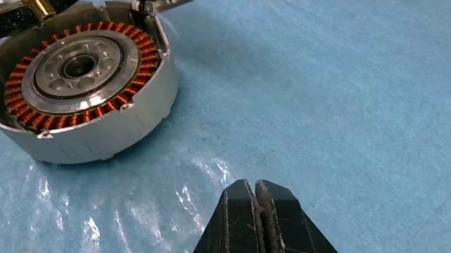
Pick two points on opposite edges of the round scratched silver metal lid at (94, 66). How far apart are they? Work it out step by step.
Actual span ~ 5.9 cm
Opposite edges: (23, 91), (139, 52)
Apparent span = sqrt((139 - 23)**2 + (91 - 52)**2) = 122 px
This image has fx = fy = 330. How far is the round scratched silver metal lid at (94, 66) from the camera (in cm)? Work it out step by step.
Depth = focal length * actual span / apparent span = 330 * 5.9 / 122 = 16.0 cm
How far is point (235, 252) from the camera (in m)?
0.065
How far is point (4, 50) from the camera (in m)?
0.168
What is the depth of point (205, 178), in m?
0.150
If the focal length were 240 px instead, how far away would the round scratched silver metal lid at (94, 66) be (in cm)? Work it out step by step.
Depth = focal length * actual span / apparent span = 240 * 5.9 / 122 = 11.6 cm
